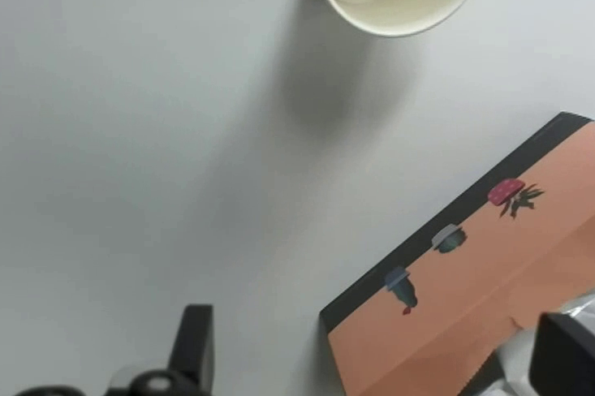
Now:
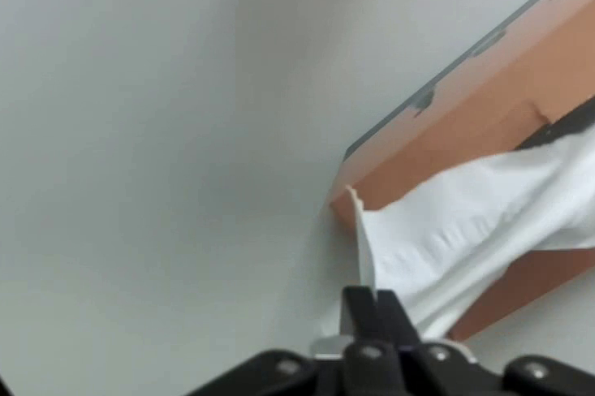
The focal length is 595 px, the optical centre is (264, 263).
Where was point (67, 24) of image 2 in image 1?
[44, 222]
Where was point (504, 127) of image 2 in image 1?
[490, 335]
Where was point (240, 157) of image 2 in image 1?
[222, 324]
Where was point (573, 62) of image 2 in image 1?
[540, 288]
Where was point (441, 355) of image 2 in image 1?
on the gripper
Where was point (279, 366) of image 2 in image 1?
on the gripper
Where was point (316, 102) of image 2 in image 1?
[292, 274]
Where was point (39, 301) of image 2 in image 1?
out of view
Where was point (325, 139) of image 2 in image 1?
[300, 303]
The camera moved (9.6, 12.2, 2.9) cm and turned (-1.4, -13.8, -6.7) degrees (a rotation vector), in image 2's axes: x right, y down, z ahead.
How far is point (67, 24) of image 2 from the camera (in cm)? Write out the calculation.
In image 1: (44, 222)
Lens distortion: small
Corrected for the turn = (44, 222) rotated by (1.4, 13.8, 6.7) degrees = (202, 194)
Disparity in y = 194 − 24 = 170 px
Pixels from centre = 194 − 263 = -69 px
Depth = (focal length × move down − pixels from centre × move ahead) ÷ disparity = (595 × 12.2 − (-69) × 2.9) ÷ 170 = (7259 − (-200.1)) ÷ 170 = 7459.1 ÷ 170 = 43.9 cm
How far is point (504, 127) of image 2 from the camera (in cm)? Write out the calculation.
In image 1: (490, 335)
Lens distortion: small
Corrected for the turn = (490, 335) rotated by (1.4, 13.8, 6.7) degrees = (662, 367)
Disparity in y = 367 − 127 = 240 px
Pixels from centre = 367 − 263 = 104 px
Depth = (focal length × move down − pixels from centre × move ahead) ÷ disparity = (595 × 12.2 − 104 × 2.9) ÷ 240 = (7259 − 301.6) ÷ 240 = 6957.4 ÷ 240 = 29.0 cm
